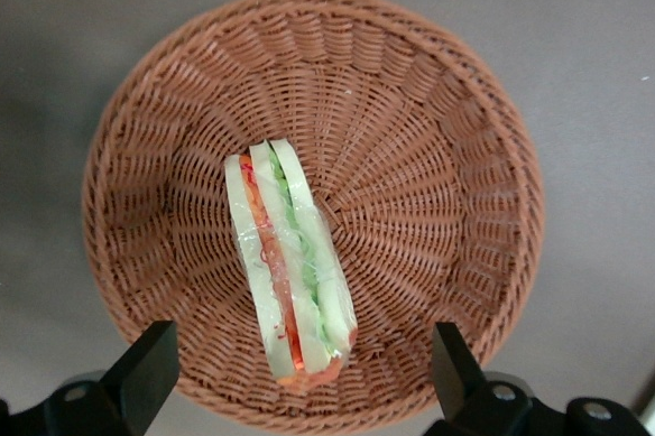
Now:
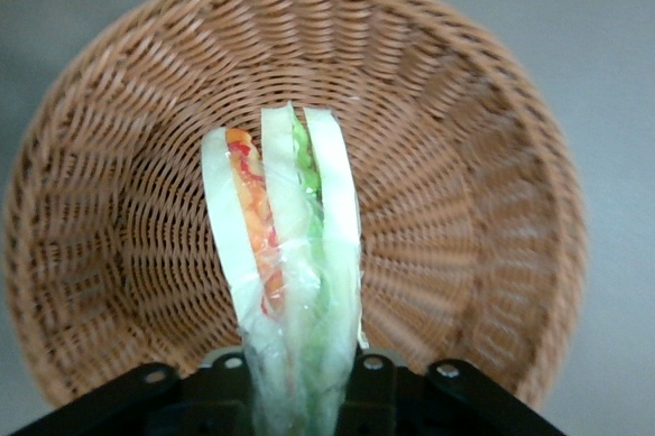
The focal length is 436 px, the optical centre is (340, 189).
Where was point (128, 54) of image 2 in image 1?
[162, 76]
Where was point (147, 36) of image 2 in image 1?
[175, 60]
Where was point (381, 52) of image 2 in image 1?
[366, 53]
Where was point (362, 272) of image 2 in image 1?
[364, 236]
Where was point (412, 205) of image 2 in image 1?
[401, 178]
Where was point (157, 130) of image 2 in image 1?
[189, 130]
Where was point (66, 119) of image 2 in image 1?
[120, 131]
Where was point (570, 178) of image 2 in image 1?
[526, 151]
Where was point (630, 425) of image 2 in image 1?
[599, 348]
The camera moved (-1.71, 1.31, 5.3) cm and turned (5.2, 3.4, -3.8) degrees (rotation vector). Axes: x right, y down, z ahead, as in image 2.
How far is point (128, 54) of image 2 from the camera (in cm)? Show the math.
In image 1: (162, 76)
Lens distortion: small
Without the rotation = (162, 76) rotated by (-5.2, -3.4, 3.8) degrees = (142, 103)
Parallax in y = 103 − 54 = 49 px
Pixels from centre = 103 − 189 = -86 px
Depth = (focal length × move down − pixels from centre × move ahead) / parallax = (436 × 1.31 − (-86) × 5.3) / 49 = (571.16 − (-455.8)) / 49 = 1026.96 / 49 = 21.0 cm
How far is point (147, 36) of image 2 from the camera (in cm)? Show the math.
In image 1: (175, 60)
Lens distortion: small
Without the rotation = (175, 60) rotated by (-5.2, -3.4, 3.8) degrees = (157, 88)
Parallax in y = 88 − 36 = 52 px
Pixels from centre = 88 − 189 = -101 px
Depth = (focal length × move down − pixels from centre × move ahead) / parallax = (436 × 1.31 − (-101) × 5.3) / 52 = (571.16 − (-535.3)) / 52 = 1106.46 / 52 = 21.3 cm
